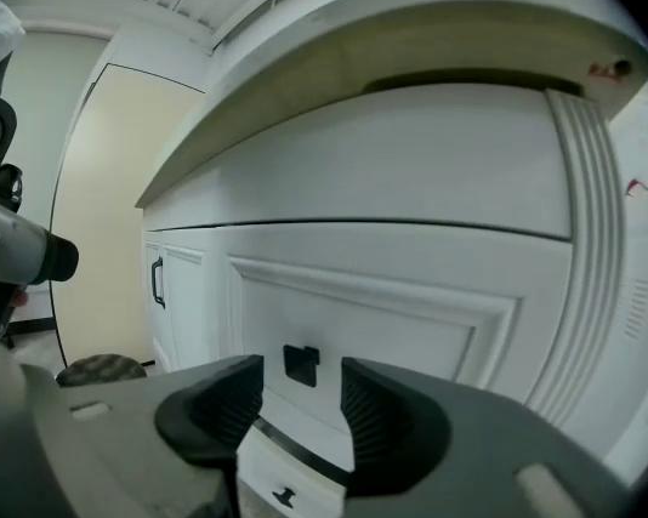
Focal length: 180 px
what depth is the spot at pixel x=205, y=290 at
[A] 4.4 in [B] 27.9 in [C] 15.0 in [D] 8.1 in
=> [D]
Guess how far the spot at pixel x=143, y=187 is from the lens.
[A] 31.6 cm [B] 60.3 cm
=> [A]
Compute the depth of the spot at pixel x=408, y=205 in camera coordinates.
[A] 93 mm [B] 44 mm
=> [A]
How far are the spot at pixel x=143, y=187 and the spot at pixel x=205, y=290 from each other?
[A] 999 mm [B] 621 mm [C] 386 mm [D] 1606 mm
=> [C]
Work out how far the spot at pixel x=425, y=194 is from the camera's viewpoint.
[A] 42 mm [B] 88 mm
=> [B]
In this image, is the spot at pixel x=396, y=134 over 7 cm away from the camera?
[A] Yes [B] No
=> [A]
